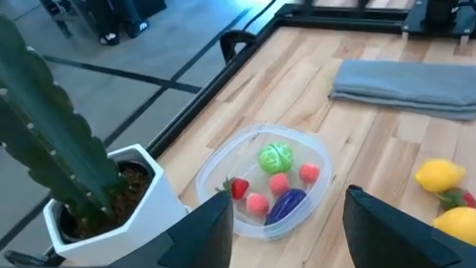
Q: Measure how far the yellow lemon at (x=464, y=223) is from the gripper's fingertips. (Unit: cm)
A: about 33.0 cm
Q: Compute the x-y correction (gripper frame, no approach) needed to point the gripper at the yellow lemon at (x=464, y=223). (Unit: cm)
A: right by 21.6 cm, down by 14.2 cm
